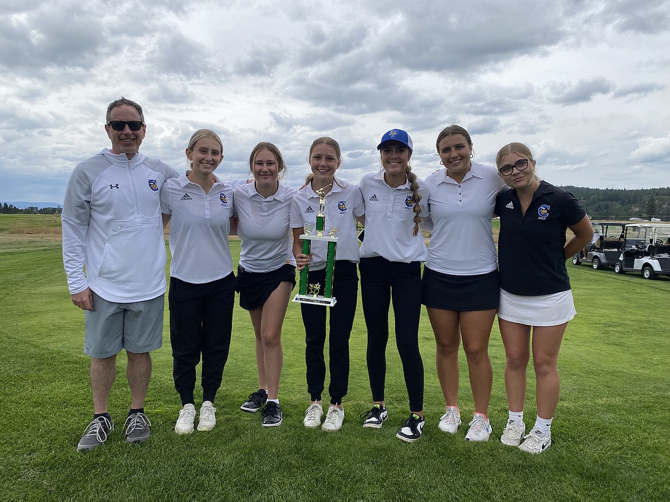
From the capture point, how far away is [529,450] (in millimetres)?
2938

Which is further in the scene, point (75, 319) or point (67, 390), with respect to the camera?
point (75, 319)

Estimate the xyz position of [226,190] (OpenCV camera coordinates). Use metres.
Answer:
(-0.85, -0.48, 3.42)

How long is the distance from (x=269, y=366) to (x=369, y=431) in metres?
0.93

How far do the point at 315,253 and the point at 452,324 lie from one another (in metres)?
1.14

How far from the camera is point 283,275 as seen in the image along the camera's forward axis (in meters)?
3.47

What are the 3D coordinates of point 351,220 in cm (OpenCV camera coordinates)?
(13, -23, 330)

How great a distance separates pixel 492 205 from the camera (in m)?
3.10

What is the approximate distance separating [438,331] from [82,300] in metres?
2.50

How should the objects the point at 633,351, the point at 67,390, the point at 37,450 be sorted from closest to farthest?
the point at 37,450 → the point at 67,390 → the point at 633,351

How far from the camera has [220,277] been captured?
3.32 meters

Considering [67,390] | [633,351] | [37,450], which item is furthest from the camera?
[633,351]

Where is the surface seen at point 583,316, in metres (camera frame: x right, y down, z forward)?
(4.61, 1.21, 8.08)

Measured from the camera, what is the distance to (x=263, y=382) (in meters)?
3.80

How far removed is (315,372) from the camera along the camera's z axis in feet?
11.2

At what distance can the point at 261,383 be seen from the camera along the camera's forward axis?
12.5 feet

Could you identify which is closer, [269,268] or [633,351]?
[269,268]

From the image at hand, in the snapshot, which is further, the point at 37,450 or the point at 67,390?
the point at 67,390

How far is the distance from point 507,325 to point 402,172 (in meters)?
1.33

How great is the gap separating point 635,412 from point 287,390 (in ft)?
9.90

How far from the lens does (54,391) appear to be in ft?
12.5

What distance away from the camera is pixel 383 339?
3.31 m

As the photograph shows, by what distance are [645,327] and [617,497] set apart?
5.98m
